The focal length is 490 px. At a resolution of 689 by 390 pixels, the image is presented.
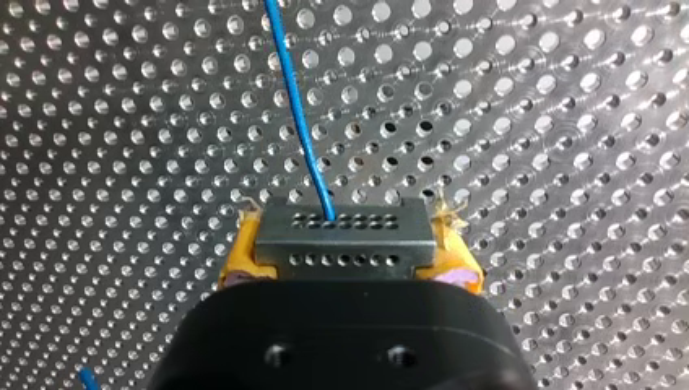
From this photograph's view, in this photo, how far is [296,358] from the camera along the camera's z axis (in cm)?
7.4

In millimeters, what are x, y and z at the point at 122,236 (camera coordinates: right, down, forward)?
(-157, 20, 345)

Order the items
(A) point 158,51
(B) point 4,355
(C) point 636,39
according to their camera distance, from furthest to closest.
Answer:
(B) point 4,355 > (A) point 158,51 > (C) point 636,39

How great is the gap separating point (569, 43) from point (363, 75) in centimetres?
10.1

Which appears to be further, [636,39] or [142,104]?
[142,104]

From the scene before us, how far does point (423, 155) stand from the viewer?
271 millimetres

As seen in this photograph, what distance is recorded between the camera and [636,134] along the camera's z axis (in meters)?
0.242

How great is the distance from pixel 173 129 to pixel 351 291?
24.8 cm

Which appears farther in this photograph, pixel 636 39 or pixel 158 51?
pixel 158 51

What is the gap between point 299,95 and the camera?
274mm

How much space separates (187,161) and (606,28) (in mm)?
240

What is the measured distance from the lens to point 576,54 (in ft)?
0.766

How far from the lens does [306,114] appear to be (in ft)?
0.909

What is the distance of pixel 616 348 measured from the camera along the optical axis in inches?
11.47

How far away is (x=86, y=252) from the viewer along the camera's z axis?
0.359 meters

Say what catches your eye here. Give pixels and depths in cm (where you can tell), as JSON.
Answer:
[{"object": "perforated metal table", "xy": [528, 122], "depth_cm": 25.1}, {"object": "thin blue cable", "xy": [301, 122]}, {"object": "grey rectangular multi-hole connector", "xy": [345, 236], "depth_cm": 11.9}]

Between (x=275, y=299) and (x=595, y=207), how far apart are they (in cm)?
22.9

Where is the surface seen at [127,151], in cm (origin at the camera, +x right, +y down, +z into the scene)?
(-14.3, -3.7, 32.0)
